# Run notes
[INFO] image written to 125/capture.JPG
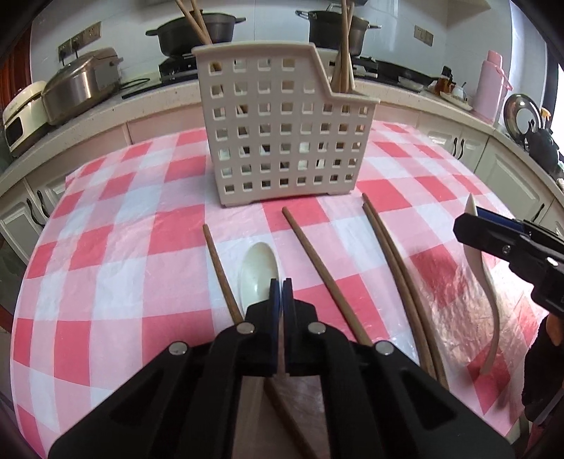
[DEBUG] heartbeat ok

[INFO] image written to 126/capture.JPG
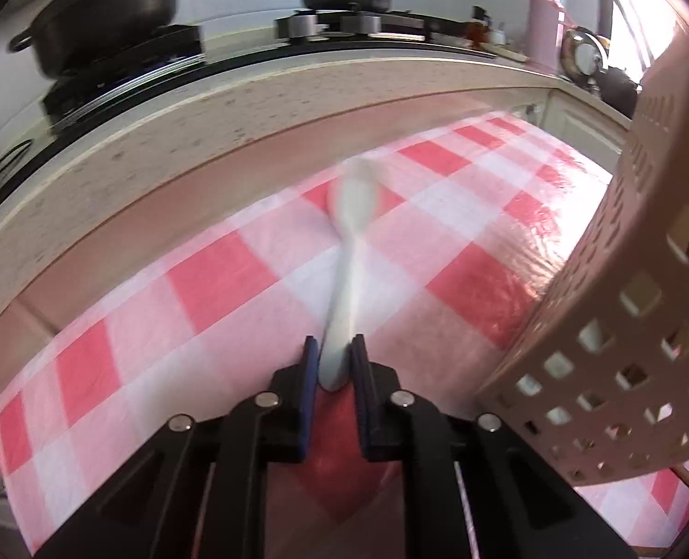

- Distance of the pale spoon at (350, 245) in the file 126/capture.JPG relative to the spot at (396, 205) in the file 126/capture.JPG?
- 0.053 meters
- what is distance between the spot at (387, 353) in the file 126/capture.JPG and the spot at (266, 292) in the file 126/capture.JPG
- 0.072 meters
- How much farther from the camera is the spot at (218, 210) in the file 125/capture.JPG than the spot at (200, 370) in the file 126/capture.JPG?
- 0.082 meters
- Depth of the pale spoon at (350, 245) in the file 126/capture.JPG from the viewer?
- 0.174 meters
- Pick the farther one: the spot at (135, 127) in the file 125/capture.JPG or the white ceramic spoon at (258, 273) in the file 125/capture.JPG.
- The spot at (135, 127) in the file 125/capture.JPG
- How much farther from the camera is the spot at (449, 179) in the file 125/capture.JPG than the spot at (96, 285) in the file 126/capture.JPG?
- 0.145 meters
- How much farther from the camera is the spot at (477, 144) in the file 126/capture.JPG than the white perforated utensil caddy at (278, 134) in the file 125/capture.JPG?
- 0.119 meters
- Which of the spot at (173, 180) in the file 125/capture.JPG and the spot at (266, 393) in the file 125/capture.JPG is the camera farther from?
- The spot at (173, 180) in the file 125/capture.JPG
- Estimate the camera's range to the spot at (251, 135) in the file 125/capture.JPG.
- 0.157 meters
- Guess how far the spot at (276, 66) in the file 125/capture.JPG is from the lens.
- 0.119 meters
